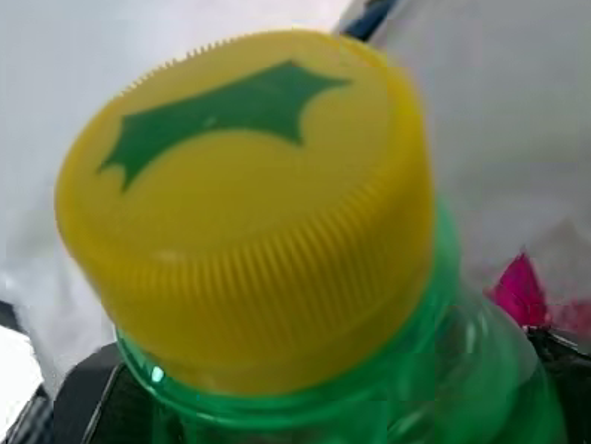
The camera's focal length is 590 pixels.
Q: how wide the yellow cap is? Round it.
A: about 4 cm
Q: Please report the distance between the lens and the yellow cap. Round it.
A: about 6 cm
